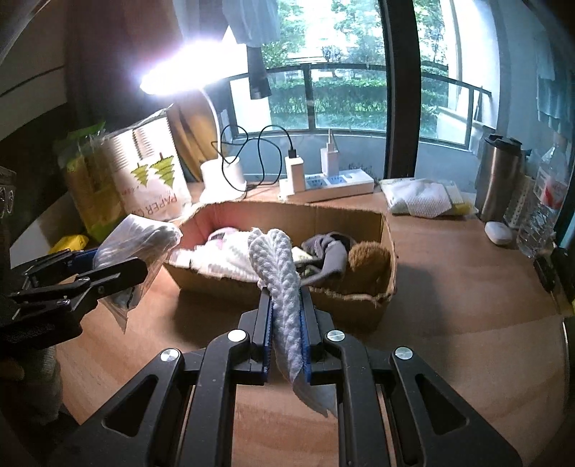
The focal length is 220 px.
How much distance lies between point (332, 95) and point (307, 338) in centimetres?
58.1

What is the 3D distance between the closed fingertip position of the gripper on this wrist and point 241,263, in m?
0.09

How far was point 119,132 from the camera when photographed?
289mm

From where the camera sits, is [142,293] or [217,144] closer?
[142,293]

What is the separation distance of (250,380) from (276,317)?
0.04 metres

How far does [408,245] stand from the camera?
0.966 ft

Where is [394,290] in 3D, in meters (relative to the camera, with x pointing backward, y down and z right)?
(-0.161, 0.046, 0.090)

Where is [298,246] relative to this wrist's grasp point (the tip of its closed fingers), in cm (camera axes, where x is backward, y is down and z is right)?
(-18.5, -2.0, 2.0)

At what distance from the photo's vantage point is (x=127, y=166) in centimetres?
31.9

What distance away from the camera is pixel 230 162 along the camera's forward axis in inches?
17.80

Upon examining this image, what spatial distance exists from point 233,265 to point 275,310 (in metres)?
0.12

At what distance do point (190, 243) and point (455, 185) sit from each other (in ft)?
1.66

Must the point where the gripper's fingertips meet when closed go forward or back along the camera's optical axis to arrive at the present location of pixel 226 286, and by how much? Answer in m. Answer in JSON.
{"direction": "forward", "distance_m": 0.082}

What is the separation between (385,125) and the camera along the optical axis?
1.597 ft

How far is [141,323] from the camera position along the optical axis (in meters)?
0.23

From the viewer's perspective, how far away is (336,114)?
0.51m

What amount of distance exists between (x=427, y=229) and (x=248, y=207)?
0.965 feet

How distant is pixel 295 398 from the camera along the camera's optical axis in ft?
0.53

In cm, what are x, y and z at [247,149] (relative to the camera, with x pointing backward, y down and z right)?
(-54.7, -22.2, -9.8)

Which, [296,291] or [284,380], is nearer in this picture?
[296,291]

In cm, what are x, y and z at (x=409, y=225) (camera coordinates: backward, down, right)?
(-33.0, -1.5, 21.1)

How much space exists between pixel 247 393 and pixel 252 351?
142mm

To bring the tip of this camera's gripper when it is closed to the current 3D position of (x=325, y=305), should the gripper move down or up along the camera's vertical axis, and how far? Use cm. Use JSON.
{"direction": "down", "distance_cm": 2.5}

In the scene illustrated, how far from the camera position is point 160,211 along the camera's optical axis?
39.5cm

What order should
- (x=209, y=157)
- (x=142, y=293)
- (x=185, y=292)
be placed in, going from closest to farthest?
(x=142, y=293) < (x=185, y=292) < (x=209, y=157)

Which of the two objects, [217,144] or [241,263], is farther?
[217,144]

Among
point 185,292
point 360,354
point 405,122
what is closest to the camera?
point 360,354
